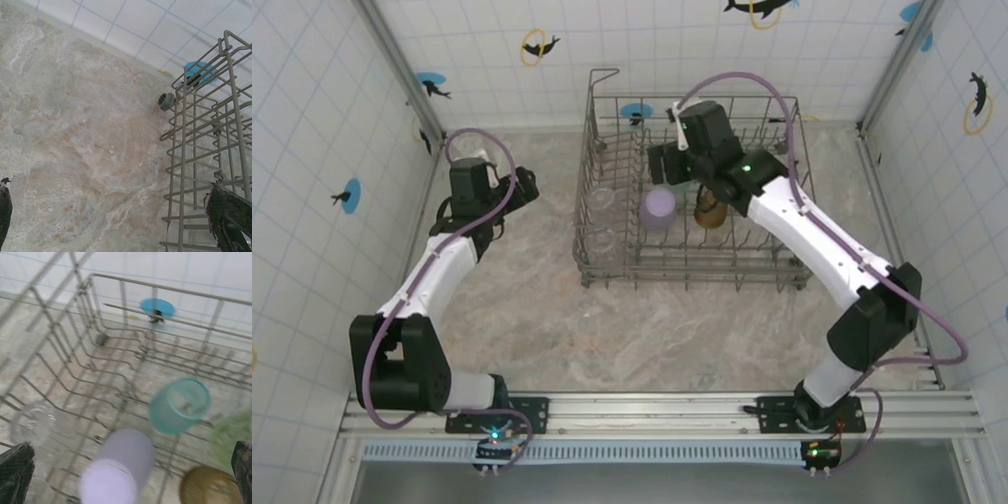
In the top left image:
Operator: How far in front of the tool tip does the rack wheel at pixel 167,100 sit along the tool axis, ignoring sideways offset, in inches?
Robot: 11.3 inches
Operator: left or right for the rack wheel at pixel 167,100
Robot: right
